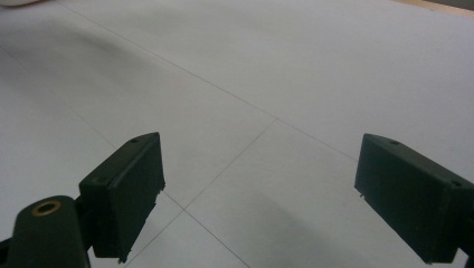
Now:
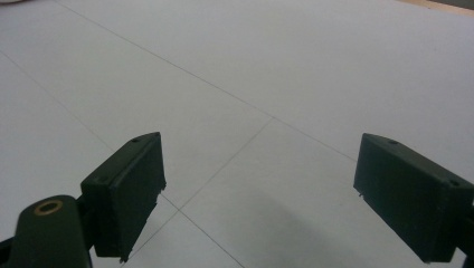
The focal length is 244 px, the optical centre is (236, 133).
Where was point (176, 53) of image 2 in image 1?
[179, 54]
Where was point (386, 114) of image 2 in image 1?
[388, 115]
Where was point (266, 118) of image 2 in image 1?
[269, 119]
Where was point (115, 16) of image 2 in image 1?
[119, 17]
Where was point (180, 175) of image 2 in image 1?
[184, 175]
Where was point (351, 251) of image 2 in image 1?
[353, 251]
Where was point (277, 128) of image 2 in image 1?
[280, 129]
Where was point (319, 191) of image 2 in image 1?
[321, 191]
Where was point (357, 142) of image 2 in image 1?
[358, 142]
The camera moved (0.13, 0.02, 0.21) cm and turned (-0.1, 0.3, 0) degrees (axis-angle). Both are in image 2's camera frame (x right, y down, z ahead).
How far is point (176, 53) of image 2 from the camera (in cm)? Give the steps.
In image 1: (179, 54)
Lens distortion: small
With the camera's turn undone = (179, 54) rotated by (0.1, -0.3, 0) degrees = (178, 53)
Shift in x = 178 - 176 = 2 px, too small to triangulate
Estimated depth ~ 23.7 cm
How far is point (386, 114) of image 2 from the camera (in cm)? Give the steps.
In image 1: (388, 115)
Lens distortion: small
With the camera's turn undone = (388, 115) rotated by (0.1, -0.3, 0) degrees = (386, 115)
Shift in y = 115 - 114 = 1 px, too small to triangulate
Estimated depth ~ 18.2 cm
